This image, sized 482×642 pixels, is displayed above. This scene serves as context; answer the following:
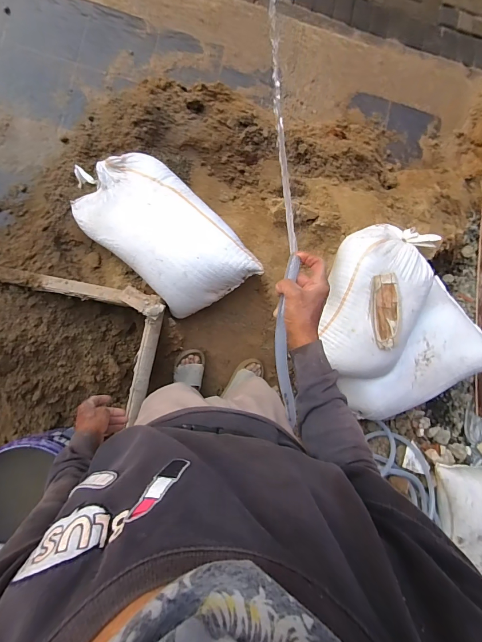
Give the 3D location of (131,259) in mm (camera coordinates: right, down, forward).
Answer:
(-347, -196, 1038)

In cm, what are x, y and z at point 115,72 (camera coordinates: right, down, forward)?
(-54.2, -107.1, 140.7)

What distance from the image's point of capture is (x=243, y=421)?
0.476m

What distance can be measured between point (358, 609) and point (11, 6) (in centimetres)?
216.5

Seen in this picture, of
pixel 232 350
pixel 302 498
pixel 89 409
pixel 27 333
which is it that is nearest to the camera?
pixel 302 498

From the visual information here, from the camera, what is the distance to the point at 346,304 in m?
1.033

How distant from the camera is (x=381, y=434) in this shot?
1379mm

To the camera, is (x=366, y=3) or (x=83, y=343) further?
(x=366, y=3)

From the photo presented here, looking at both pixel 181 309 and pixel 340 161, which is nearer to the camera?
pixel 181 309

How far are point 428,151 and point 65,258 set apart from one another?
1.740 metres

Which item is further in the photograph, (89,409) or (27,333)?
(27,333)

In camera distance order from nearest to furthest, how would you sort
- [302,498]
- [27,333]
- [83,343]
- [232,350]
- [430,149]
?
[302,498] < [27,333] < [83,343] < [232,350] < [430,149]

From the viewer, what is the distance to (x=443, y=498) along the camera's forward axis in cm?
131.5

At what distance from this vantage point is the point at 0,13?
136.4 centimetres

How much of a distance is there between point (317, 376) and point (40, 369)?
993 millimetres

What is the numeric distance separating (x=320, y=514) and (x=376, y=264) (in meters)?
0.897

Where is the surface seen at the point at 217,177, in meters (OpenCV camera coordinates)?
(-0.090, -0.542, 1.233)

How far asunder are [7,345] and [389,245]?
1.228 meters

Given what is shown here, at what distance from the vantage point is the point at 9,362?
1.033m

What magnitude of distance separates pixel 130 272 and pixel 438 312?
112.3 cm

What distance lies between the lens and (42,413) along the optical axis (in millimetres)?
1129

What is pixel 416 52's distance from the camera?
162.1 cm

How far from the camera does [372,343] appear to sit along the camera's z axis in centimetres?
104.3
